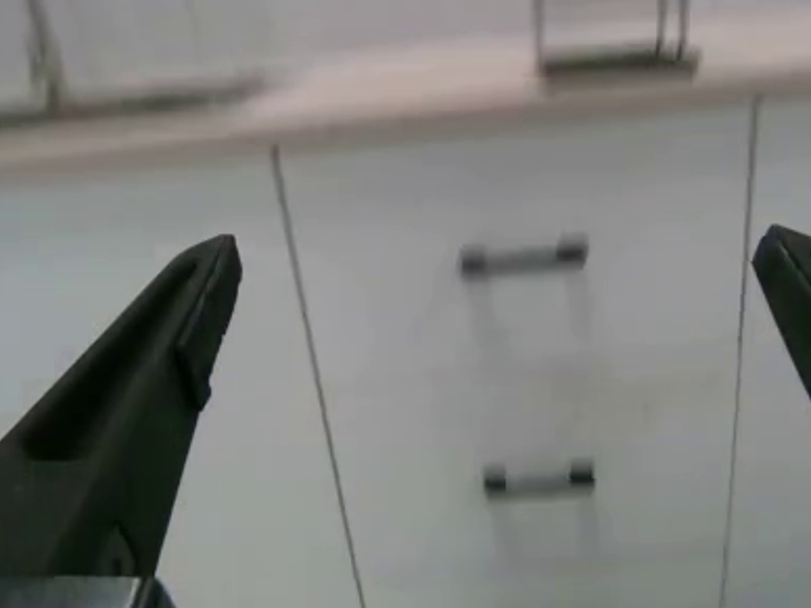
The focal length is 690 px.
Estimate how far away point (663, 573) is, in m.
0.703
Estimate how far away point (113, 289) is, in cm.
56.2
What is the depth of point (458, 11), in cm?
105.5
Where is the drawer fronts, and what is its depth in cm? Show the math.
Pixel: (517, 391)
Opposite edges: (348, 501), (728, 474)
Span in pixels = √((728 - 348)² + (501 - 474)²) = 381 px
Real span ≈ 36.7 cm
Depth = focal length × real span / span in pixels = 690 × 36.7 / 381 = 66.5 cm
